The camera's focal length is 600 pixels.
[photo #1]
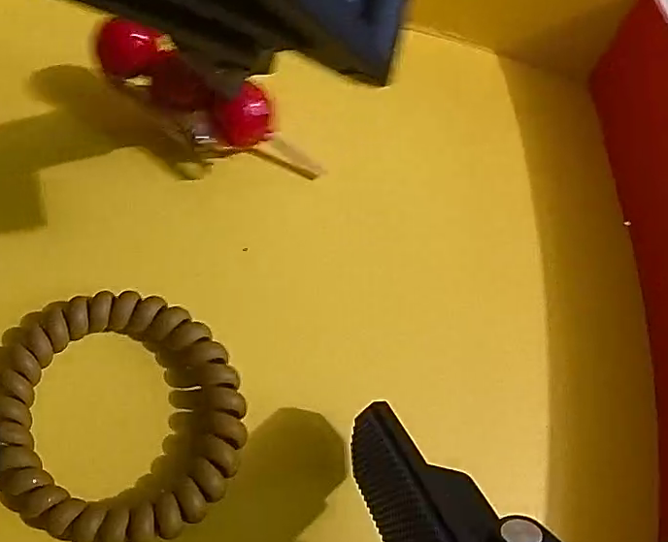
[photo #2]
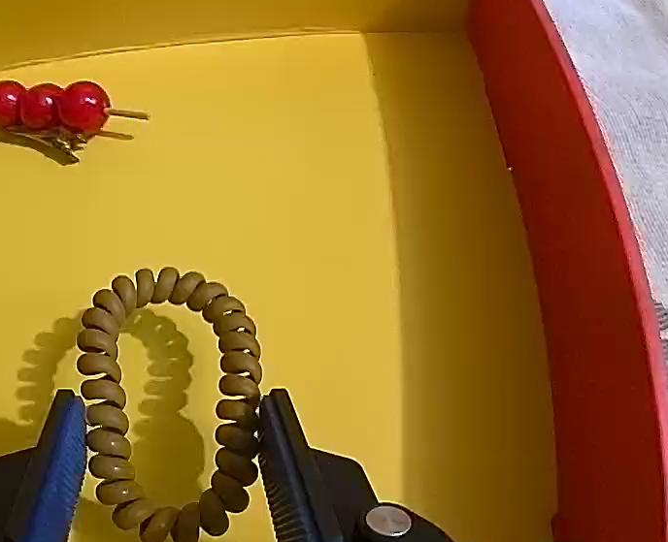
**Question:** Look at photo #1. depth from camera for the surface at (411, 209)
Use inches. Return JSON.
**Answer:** {"value_in": 6.6}

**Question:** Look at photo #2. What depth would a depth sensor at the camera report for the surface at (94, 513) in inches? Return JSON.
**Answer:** {"value_in": 5.5}

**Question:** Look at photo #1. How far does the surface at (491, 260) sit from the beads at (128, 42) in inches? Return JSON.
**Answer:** {"value_in": 4.5}

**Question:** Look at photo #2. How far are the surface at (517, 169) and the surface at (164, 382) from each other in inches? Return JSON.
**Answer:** {"value_in": 5.0}

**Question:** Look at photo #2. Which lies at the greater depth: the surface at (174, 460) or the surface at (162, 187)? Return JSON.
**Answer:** {"value": "surface at (162, 187)"}

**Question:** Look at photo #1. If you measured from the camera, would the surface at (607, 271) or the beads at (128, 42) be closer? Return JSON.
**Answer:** {"value": "beads at (128, 42)"}

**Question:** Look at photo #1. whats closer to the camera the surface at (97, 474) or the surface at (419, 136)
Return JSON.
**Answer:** {"value": "surface at (97, 474)"}

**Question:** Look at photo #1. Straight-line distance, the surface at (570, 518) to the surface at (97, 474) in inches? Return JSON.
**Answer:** {"value_in": 4.5}

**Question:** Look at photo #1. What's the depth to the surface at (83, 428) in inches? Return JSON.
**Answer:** {"value_in": 4.6}

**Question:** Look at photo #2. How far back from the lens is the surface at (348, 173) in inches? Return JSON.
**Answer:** {"value_in": 7.5}

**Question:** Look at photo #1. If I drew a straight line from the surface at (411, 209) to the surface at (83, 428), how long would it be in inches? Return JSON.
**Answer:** {"value_in": 4.1}

